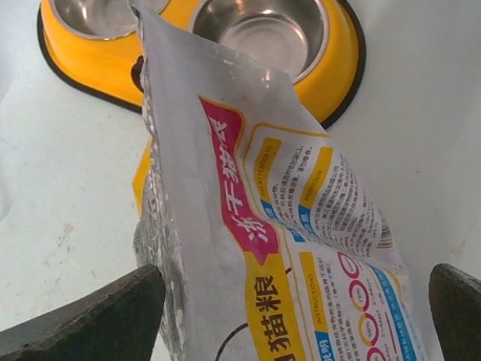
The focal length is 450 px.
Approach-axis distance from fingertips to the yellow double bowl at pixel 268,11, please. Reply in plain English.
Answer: The yellow double bowl at pixel 268,11 lies ahead of the gripper tips, along the gripper axis, by 0.40 m.
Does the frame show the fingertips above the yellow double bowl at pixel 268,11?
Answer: No.
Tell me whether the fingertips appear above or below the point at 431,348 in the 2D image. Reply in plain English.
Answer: In the 2D image, the fingertips are above the point at 431,348.
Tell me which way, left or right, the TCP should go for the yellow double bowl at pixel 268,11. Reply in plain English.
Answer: The lateral correction needed for the yellow double bowl at pixel 268,11 is to the left.
